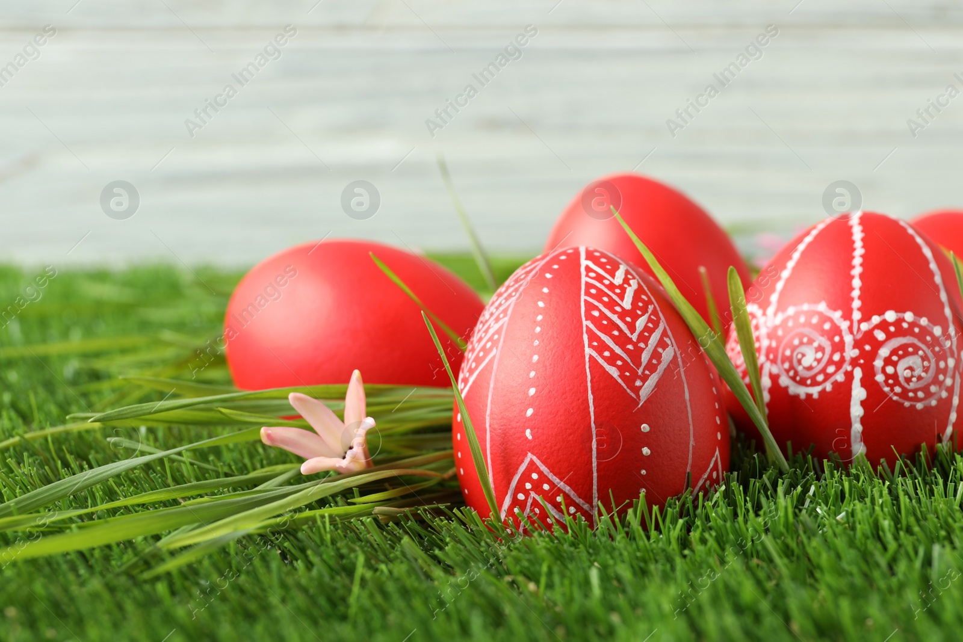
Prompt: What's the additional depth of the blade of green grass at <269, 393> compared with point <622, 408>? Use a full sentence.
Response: The range offset of the blade of green grass at <269, 393> beyond point <622, 408> is 25 millimeters.

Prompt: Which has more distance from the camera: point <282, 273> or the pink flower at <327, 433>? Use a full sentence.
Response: Between the pink flower at <327, 433> and point <282, 273>, the one lying at greater depth is point <282, 273>.

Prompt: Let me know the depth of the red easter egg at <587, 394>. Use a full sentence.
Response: From the viewpoint of this photo, the red easter egg at <587, 394> is 164 millimeters away.

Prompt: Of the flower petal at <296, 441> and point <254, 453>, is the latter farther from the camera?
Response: Yes.

